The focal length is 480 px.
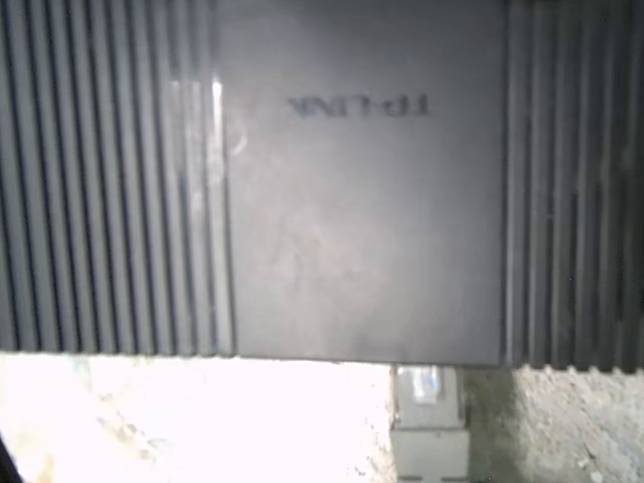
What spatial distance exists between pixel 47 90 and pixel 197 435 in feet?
0.22

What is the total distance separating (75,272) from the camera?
0.09m

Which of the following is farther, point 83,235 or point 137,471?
point 137,471

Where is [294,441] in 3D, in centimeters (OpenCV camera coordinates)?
(-0.4, 3.9, 10.5)

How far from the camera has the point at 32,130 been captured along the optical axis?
0.08 m

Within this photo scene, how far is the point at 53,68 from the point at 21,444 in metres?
0.09

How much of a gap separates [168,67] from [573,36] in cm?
5.6

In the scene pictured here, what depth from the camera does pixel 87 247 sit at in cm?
8.3

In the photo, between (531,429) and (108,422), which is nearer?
(531,429)

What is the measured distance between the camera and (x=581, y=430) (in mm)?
84

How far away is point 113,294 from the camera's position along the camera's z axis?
0.08 m

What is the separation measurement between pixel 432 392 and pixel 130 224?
0.170ft

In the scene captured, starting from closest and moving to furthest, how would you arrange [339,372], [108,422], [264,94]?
[264,94], [339,372], [108,422]

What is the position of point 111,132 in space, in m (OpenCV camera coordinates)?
(-0.029, -0.015, 0.079)

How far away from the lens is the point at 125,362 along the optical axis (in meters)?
0.12

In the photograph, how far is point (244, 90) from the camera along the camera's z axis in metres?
0.07

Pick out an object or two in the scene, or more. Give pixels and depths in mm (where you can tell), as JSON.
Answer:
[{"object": "switch", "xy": [363, 147]}, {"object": "grey plug", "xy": [429, 443], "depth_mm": 75}]

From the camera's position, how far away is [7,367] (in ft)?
0.42
